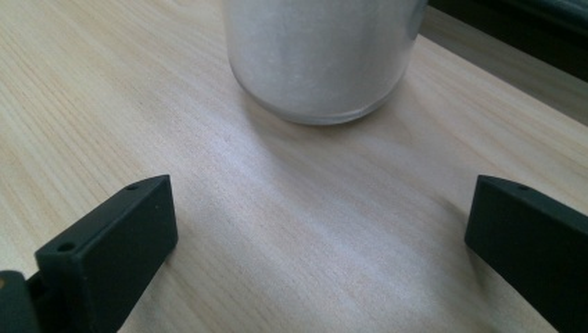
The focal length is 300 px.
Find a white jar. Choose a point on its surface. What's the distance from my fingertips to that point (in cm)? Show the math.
Where the fingertips would meet: pixel (317, 183), depth ≈ 11.2 cm
White jar: pixel (322, 56), depth ≈ 11.0 cm
Ahead = object depth − fingertip depth = 11.0 − 11.2 = -0.2 cm
Right of the fingertips ≈ 0.2 cm
Down from the fingertips ≈ -4.7 cm
Total distance = √(ahead² + right² + down²) = √((-0.2)² + 0.2² + (-4.7)²) = 4.7 cm
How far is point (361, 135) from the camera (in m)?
0.149
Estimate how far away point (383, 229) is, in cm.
12.7
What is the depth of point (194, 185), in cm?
13.6
